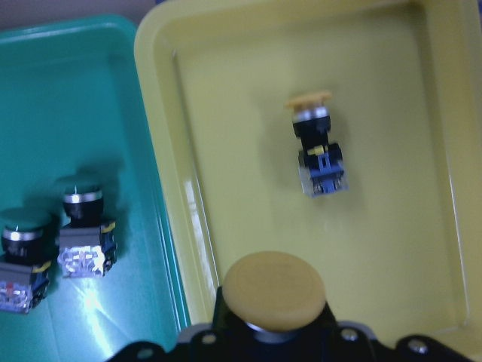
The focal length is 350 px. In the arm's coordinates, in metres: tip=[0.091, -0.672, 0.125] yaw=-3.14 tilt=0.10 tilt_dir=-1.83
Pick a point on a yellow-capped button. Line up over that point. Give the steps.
Yellow-capped button: at (275, 291)
Going straight down, the gripper lands at: (268, 307)
Offset right in the picture ~ 0.000 m
Offset up in the picture ~ 0.016 m
Picture right, in the arm's axes = (cos(yaw), sin(yaw)) = (cos(-3.14), sin(-3.14)) = (-1.000, -0.002)
Picture up, in the arm's axes = (-sin(yaw), cos(yaw)) = (0.002, -1.000)
Move = offset right * picture right + offset up * picture up = 0.000 * (-1.000, -0.002) + 0.016 * (0.002, -1.000) = (0.000, -0.016) m
Target = tip + move = (0.091, -0.672) + (0.000, -0.016) = (0.091, -0.688) m
Length of the move = sqrt(0.000**2 + (-0.016)**2) = 0.016 m
Lined up to begin with (within 0.02 m)? 0.016 < 0.02, so yes
